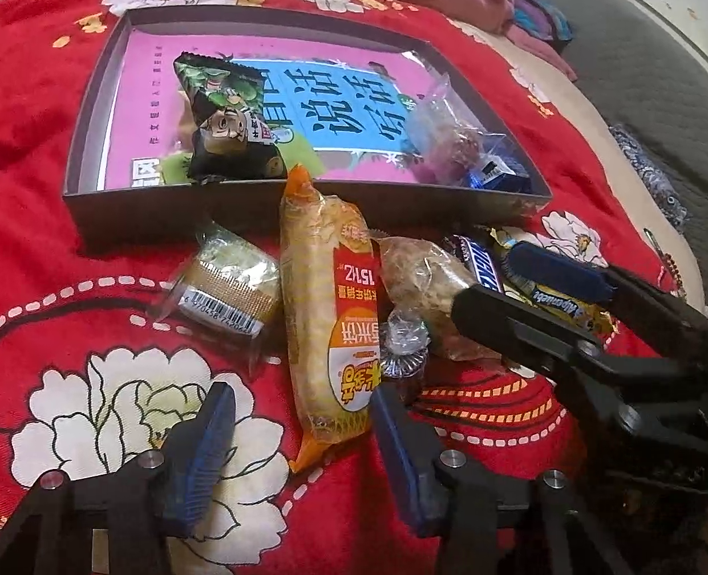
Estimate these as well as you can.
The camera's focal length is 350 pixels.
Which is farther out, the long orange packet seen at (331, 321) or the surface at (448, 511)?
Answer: the long orange packet seen at (331, 321)
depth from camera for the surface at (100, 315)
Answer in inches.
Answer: around 4.2 inches
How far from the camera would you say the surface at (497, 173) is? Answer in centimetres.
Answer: around 21.8 centimetres
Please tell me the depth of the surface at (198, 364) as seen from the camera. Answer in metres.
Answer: around 0.118 metres
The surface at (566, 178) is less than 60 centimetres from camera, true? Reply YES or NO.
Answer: YES
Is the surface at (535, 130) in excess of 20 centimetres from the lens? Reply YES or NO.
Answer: YES
